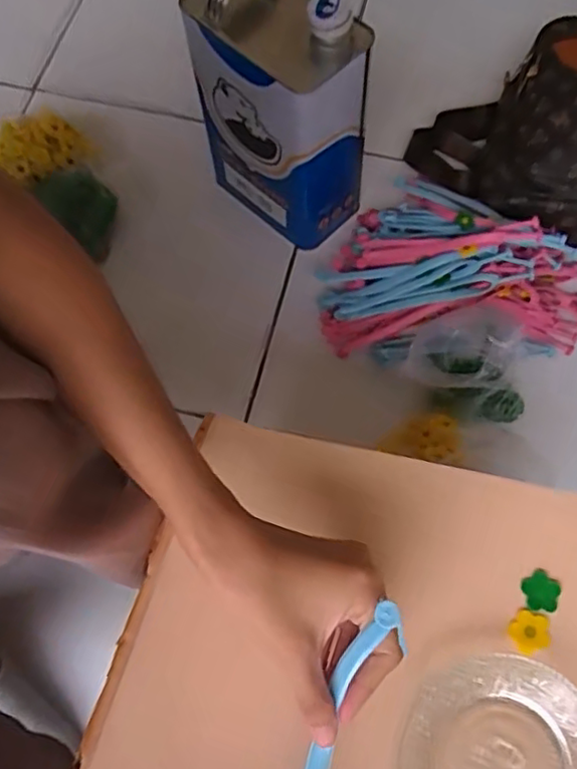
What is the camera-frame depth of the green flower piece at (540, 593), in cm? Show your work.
Edges: (539, 568), (539, 612)
True size across the line of sight ≈ 2.7 cm
Apparent size = 612 − 568 = 44 px
Focal length ≈ 630 px
Depth = focal length × true size / apparent size = 630 × 2.7 / 44 = 38.7 cm
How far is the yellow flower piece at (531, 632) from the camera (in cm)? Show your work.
Edges: (528, 609), (528, 656)
True size across the line of sight ≈ 2.8 cm
Apparent size = 656 − 609 = 47 px
Depth = focal length × true size / apparent size = 630 × 2.8 / 47 = 37.5 cm
